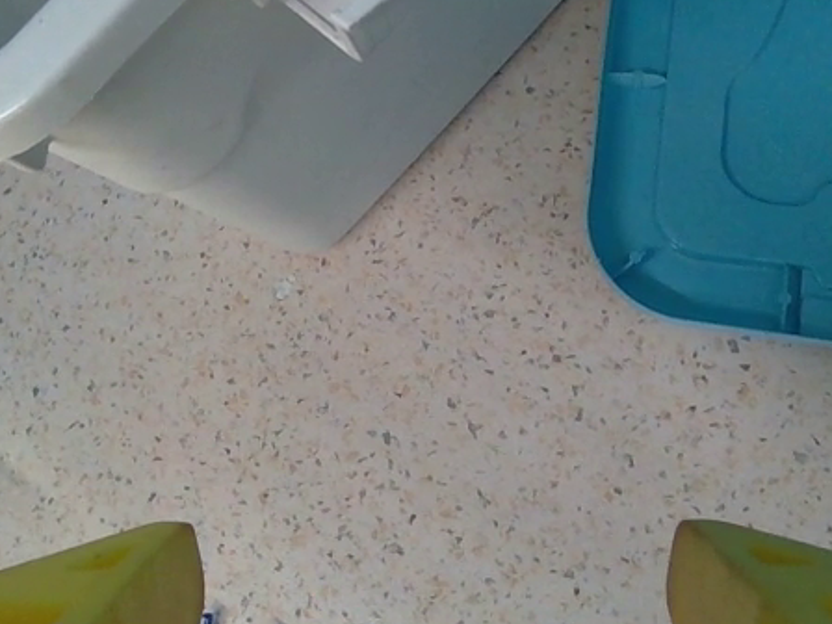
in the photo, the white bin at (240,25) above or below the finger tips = above
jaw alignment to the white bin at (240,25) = 4.0 cm left; 5.5 cm up
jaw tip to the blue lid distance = 21.5 cm
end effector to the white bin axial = 9.1 cm
